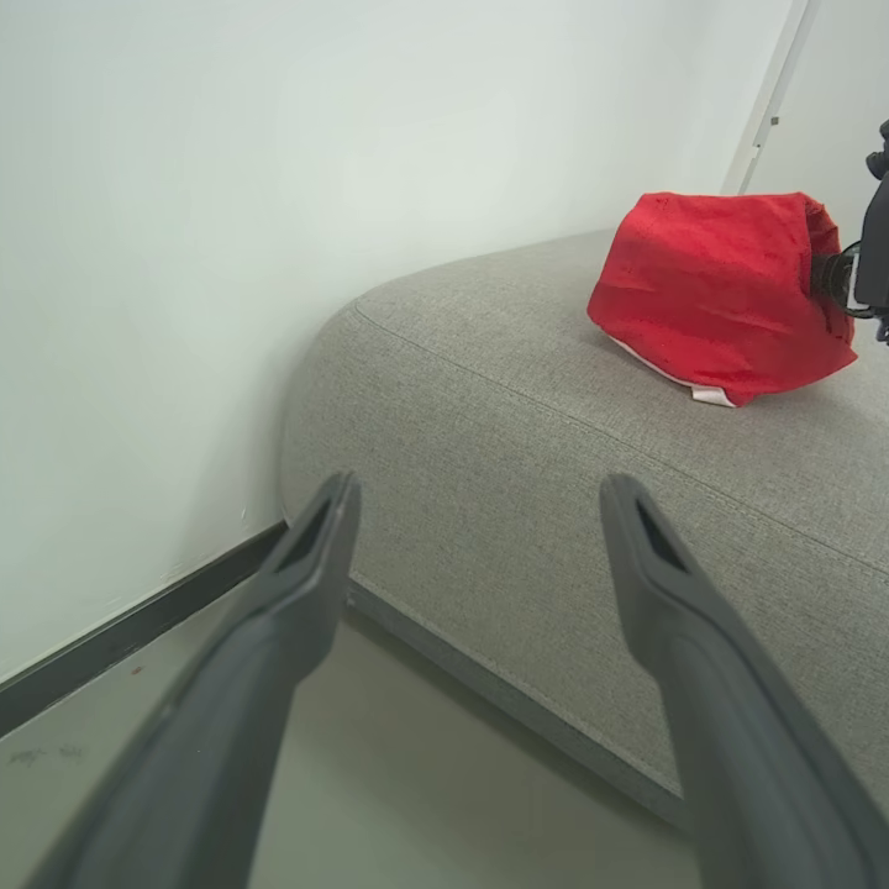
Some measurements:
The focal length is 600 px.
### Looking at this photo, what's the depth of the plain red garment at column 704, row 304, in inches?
around 14.9 inches

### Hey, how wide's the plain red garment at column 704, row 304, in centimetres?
around 14.7 centimetres

